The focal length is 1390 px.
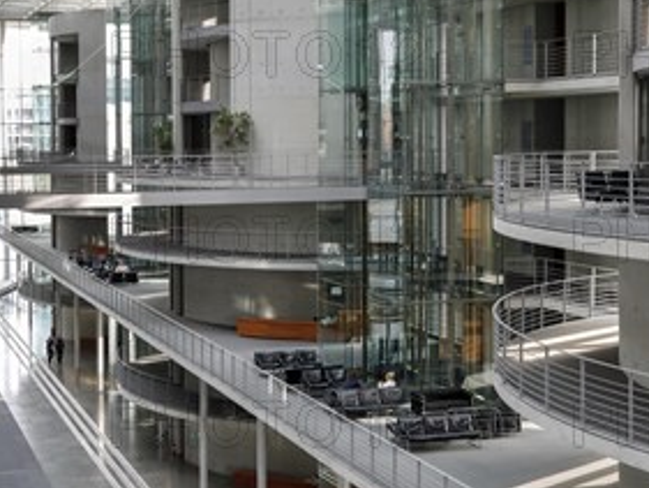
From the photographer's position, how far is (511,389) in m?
9.60

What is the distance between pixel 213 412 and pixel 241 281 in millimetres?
2570

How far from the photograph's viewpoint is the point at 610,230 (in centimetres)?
855

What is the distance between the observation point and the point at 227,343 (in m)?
20.5

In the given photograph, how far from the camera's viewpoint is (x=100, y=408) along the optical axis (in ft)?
87.1

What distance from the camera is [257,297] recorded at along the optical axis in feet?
72.2

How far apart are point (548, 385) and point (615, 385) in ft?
1.90

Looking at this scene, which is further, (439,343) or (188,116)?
(188,116)

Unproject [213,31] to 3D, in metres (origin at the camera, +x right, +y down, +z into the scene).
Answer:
(-1.83, -3.51, 23.25)

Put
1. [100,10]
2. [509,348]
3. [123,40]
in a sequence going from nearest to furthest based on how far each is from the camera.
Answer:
1. [509,348]
2. [123,40]
3. [100,10]

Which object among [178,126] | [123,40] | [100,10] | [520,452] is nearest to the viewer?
[520,452]

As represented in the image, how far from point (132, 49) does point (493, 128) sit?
14417mm

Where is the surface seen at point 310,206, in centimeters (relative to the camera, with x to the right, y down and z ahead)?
(-21, -57, 2150)

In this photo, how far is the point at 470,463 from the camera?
487 inches

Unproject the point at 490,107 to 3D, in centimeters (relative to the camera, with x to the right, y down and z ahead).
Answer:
(199, -163, 1675)

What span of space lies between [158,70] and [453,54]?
12158 mm

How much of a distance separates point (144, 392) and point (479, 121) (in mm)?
8105

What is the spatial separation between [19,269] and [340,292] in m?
30.1

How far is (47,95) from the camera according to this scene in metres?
40.8

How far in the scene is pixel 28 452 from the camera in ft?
75.5

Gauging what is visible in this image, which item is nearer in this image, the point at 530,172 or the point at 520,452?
the point at 520,452

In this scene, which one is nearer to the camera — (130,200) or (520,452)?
(520,452)

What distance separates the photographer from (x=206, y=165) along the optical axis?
80.7 ft
